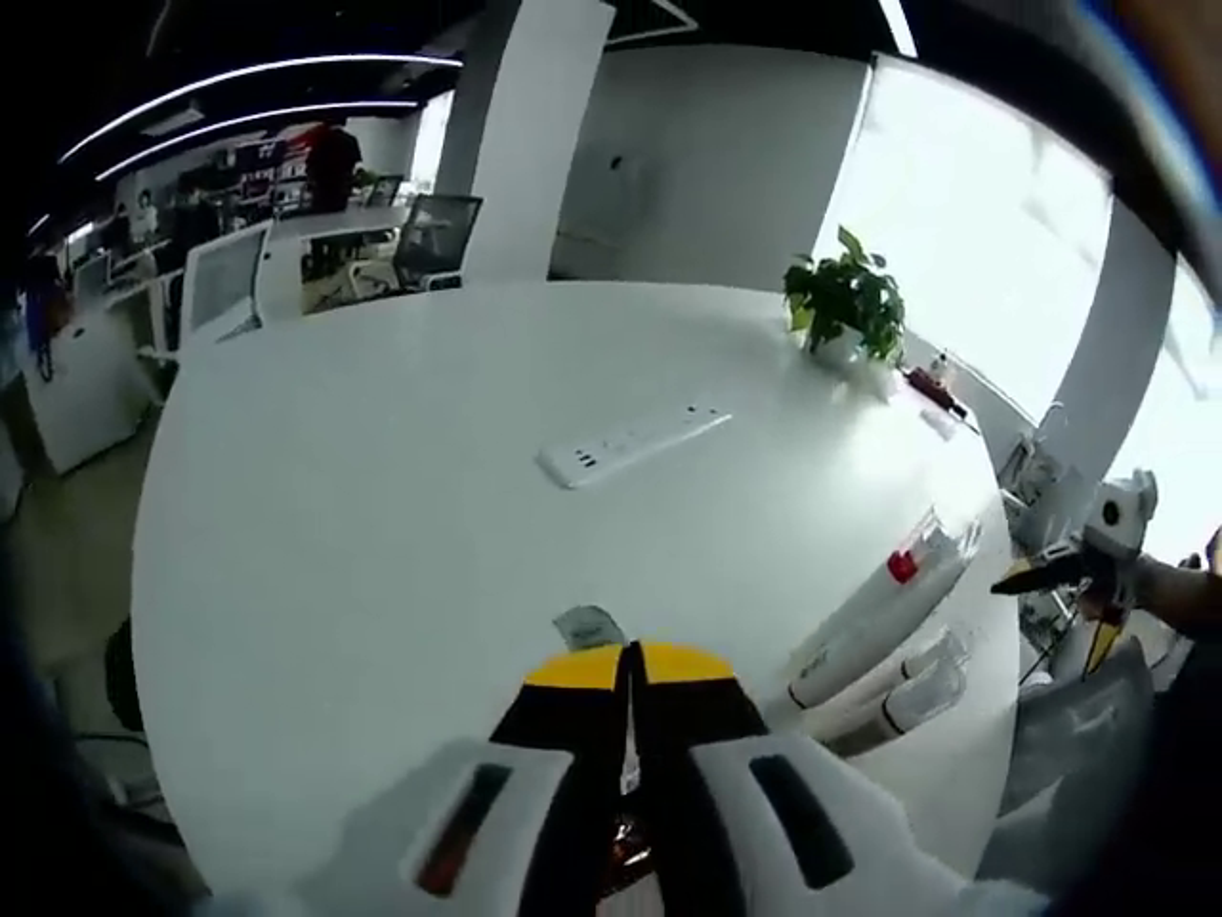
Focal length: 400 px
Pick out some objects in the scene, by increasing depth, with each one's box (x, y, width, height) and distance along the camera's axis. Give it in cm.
- dark red object: [886, 550, 32, 35], 18.9 cm
- white power strip: [538, 401, 193, 88], 40.3 cm
- green potted plant: [785, 227, 120, 146], 79.9 cm
- dark red object: [905, 369, 61, 51], 114.8 cm
- black office chair: [391, 195, 92, 97], 157.3 cm
- black office chair: [365, 174, 40, 34], 239.1 cm

